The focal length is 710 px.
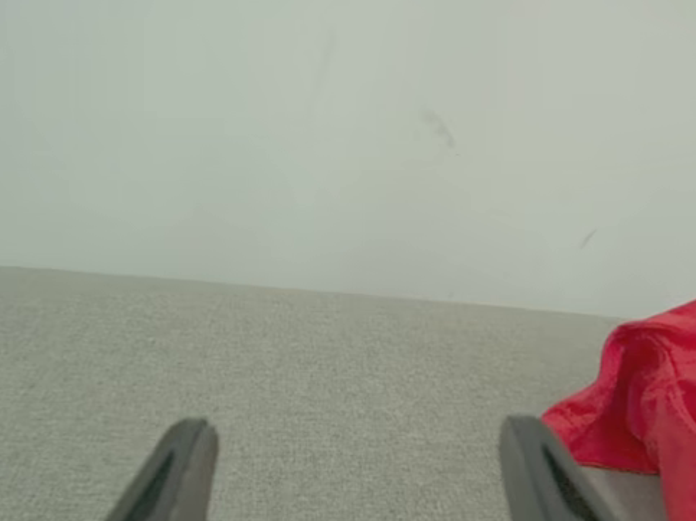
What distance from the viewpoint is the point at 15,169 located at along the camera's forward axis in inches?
23.84

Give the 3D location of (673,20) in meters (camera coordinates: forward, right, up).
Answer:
(0.601, 0.266, 0.196)

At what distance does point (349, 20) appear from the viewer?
1.903ft

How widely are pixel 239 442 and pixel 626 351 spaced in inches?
6.38

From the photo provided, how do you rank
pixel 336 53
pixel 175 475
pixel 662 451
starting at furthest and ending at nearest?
pixel 336 53 → pixel 662 451 → pixel 175 475

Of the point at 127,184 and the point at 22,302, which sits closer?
the point at 22,302

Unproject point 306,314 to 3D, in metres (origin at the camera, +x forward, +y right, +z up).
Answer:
(0.408, -0.025, -0.032)

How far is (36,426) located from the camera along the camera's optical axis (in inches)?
11.16

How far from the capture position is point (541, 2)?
0.587m

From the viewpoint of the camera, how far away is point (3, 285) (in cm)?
41.2

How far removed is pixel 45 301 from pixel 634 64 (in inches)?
19.63

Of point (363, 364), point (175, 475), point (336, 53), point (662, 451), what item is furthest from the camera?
point (336, 53)

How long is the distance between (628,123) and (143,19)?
412 millimetres

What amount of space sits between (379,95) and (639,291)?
0.316m

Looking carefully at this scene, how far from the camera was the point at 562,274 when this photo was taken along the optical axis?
0.676m

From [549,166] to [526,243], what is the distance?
0.240 feet

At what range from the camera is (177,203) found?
62.1cm

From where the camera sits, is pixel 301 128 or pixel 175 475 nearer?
pixel 175 475

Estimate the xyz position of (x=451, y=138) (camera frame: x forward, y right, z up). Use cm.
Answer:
(62.0, 8.7, 10.3)

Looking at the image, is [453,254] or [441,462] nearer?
[441,462]

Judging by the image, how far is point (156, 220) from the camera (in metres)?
0.625

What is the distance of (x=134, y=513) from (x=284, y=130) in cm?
54.3

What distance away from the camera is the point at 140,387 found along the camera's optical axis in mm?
317
